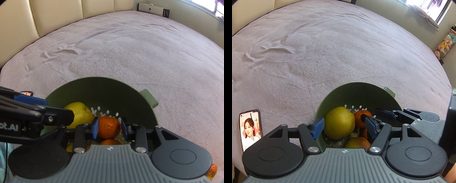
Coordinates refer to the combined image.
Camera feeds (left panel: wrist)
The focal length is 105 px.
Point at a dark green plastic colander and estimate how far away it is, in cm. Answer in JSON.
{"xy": [103, 92], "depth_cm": 19.3}
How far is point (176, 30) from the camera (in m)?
0.629
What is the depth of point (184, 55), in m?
0.370
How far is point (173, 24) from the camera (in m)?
0.767
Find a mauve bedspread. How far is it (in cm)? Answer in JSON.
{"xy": [139, 49], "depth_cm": 38.3}
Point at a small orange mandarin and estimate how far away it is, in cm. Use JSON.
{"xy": [109, 127], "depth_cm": 14.0}
